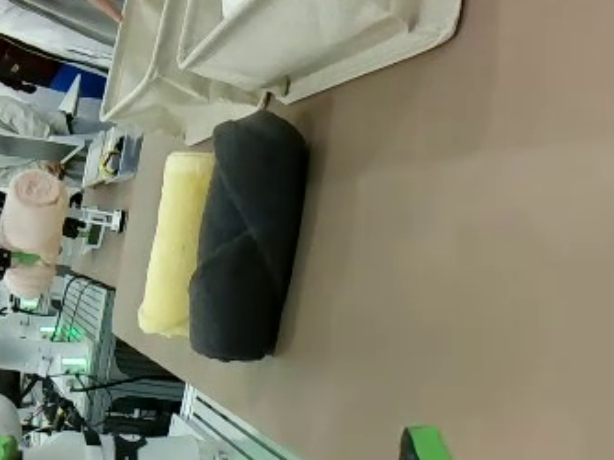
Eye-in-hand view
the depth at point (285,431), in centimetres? 54.8
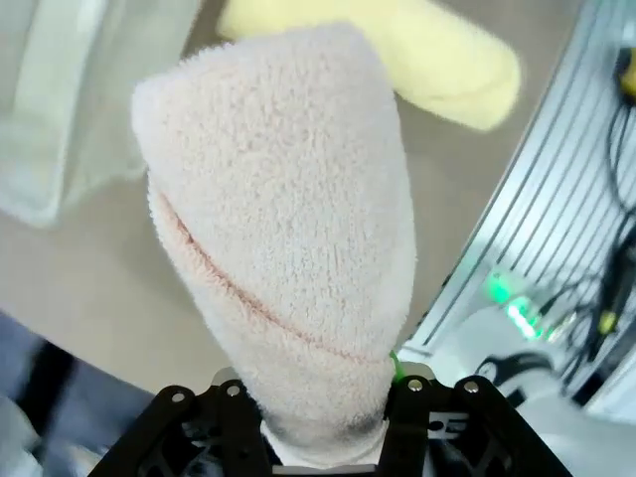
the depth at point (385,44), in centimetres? 21.0
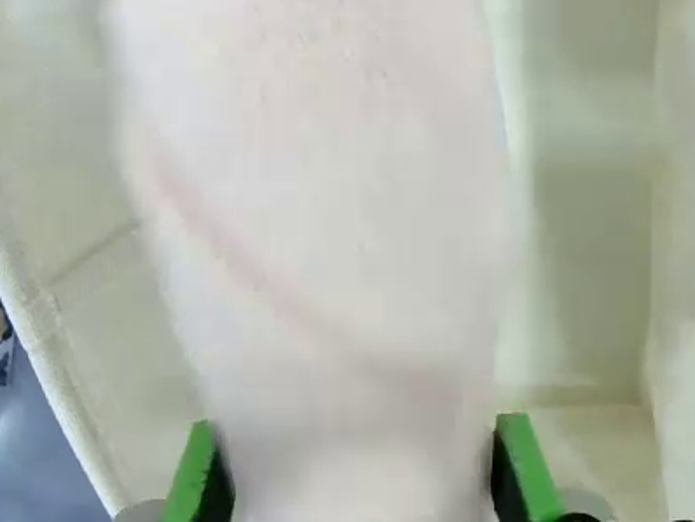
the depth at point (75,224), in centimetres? 19.1
